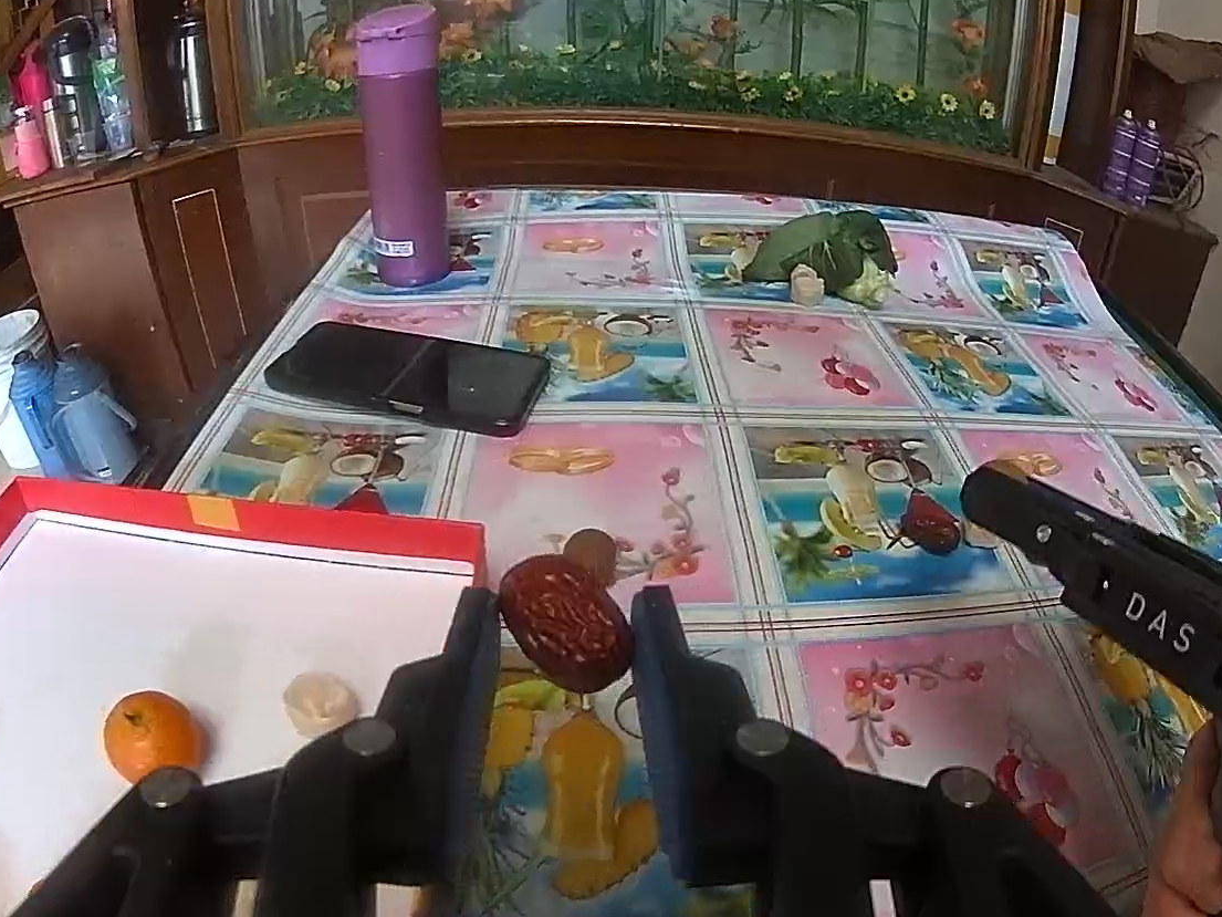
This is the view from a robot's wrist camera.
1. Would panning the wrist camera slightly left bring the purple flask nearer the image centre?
Yes.
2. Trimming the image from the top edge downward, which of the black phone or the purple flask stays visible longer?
The black phone.
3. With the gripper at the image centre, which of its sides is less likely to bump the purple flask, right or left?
Right.
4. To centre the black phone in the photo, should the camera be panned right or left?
Left.
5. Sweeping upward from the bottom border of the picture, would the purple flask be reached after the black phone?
Yes.
